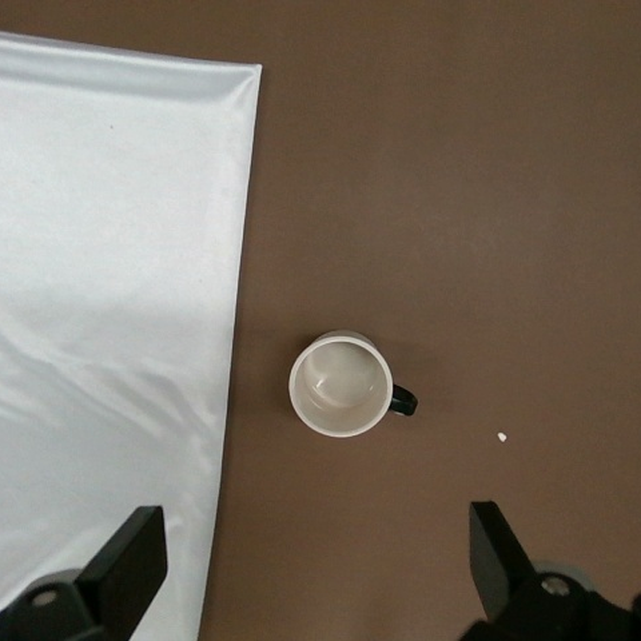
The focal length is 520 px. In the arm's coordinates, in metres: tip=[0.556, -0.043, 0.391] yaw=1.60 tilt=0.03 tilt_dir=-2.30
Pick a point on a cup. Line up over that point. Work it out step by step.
Cup: pixel (342, 386)
Spot straight below the gripper: (348, 344)
Gap right in the image ~ -0.007 m
Gap up in the image ~ -0.046 m
Image right, in the arm's axes = (cos(yaw), sin(yaw)) = (cos(1.60), sin(1.60)) = (-0.029, 1.000)
Image up, in the arm's axes = (-sin(yaw), cos(yaw)) = (-1.000, -0.029)
Move = gap right * image right + gap up * image up = -0.007 * (-0.029, 1.000) + (-0.046) * (-1.000, -0.029) = (0.046, -0.006) m
New position = tip + move = (0.556, -0.043) + (0.046, -0.006) = (0.602, -0.049) m
Length of the move = sqrt(0.046**2 + (-0.006)**2) = 0.046 m
Lined up before the move (within 0.02 m)? 0.046 >= 0.02, so no
